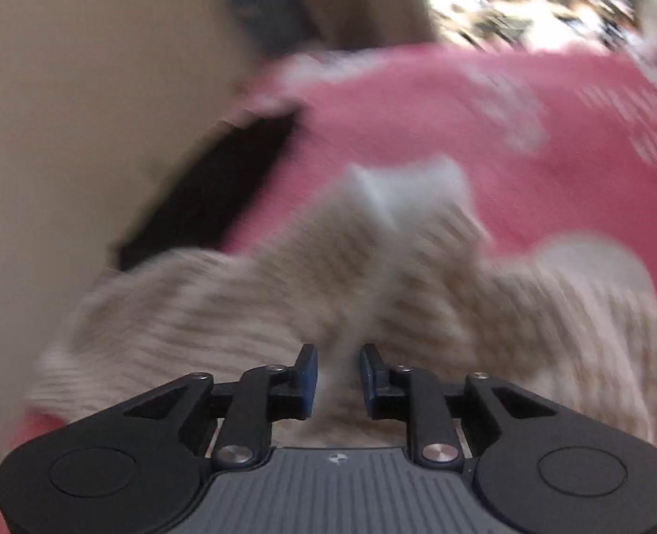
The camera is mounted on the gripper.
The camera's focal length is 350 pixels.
- distance from pixel (178, 157) to pixel (352, 528)?
1: 602.3cm
2: 141.3cm
3: 68.4cm
4: 291.7cm
- 2: 141.3cm
- If I'm looking through this camera, how far away is pixel (265, 264)?
1: 26.8cm
2: 12.3cm
- 1: 26.8cm
- Give the 3D distance separating pixel (265, 264) and pixel (217, 144).
1: 31.8cm
2: 9.9cm
3: 17.8cm
- 1: 31.8cm
- Which is closer to the camera if you compare pixel (273, 343) and pixel (178, 157)?
1: pixel (178, 157)
2: pixel (273, 343)
- 2: pixel (273, 343)
- Checking: how far is pixel (352, 528) from my camera right now?
1: 4.2cm
2: 8.9cm
- 1: 4.2cm
- What's the distance from my viewpoint to pixel (468, 327)?
1: 17.9cm
2: 8.6cm
- 1: 17.9cm
